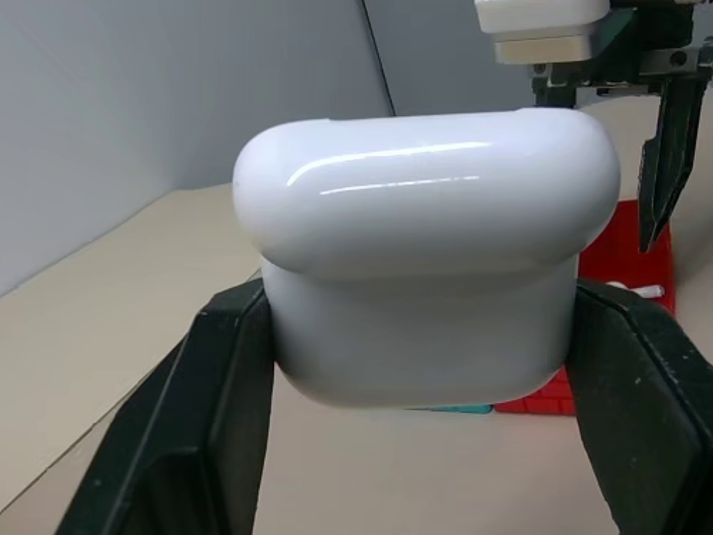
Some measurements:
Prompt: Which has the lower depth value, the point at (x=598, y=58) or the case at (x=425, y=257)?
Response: the case at (x=425, y=257)

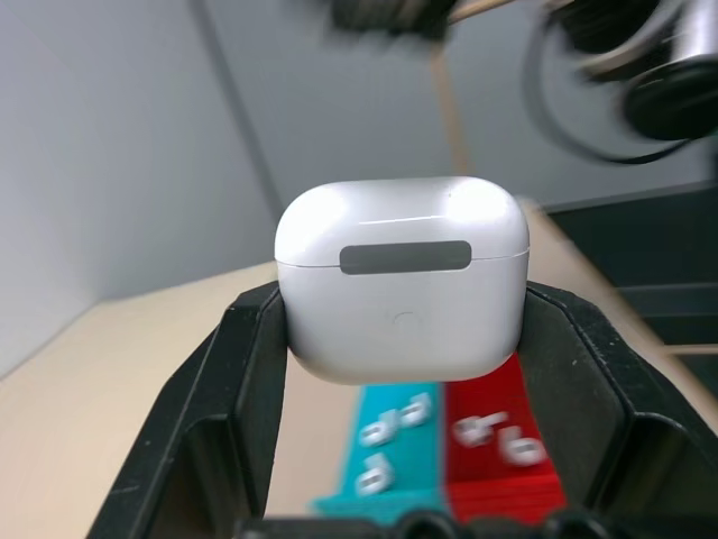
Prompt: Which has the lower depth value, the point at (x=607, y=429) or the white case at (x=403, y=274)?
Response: the point at (x=607, y=429)

